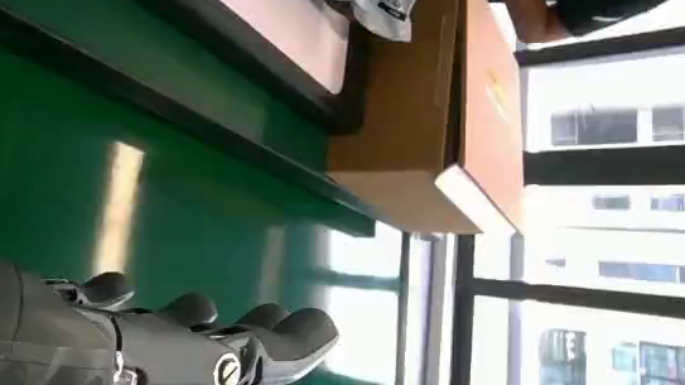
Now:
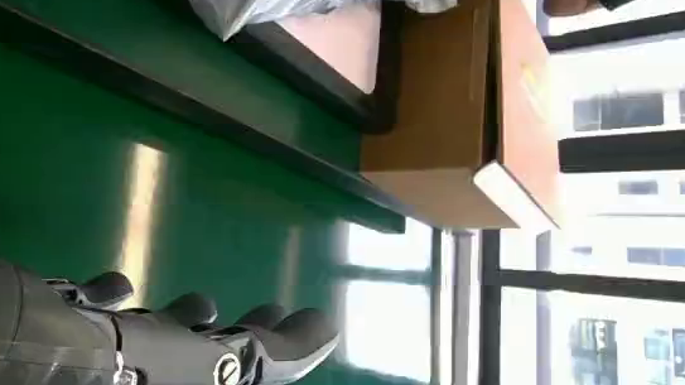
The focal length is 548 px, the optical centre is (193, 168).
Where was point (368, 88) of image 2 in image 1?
[336, 89]
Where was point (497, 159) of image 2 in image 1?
[459, 163]
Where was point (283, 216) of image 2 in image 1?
[258, 217]
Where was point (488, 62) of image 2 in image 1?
[455, 68]
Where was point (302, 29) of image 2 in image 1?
[270, 29]
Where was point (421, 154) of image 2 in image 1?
[388, 157]
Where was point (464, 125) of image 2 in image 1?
[430, 129]
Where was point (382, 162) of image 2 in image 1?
[349, 163]
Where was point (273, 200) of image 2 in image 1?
[240, 198]
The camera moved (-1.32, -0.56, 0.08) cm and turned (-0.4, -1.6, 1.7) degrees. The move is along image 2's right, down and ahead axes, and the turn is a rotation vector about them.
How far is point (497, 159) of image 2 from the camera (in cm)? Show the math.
In image 1: (459, 163)
Lens distortion: small
Without the rotation = (459, 163) rotated by (0.4, 1.6, -1.7) degrees = (478, 151)
Shift in x = 478 - 497 = -19 px
Pixels from centre = 478 - 193 = 285 px
Depth = (focal length * move right - pixels from centre * move ahead) / shift = (548 * (-1.32) - 285 * 0.08) / (-19) = (-723.36 - 22.8) / (-19) = -746.16 / (-19) = 39.3 cm
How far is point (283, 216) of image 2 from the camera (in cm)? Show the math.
In image 1: (258, 217)
Lens distortion: small
Without the rotation = (258, 217) rotated by (0.4, 1.6, -1.7) degrees = (275, 211)
Shift in x = 275 - 283 = -8 px, too small to triangulate
Depth by eye: about 47.7 cm
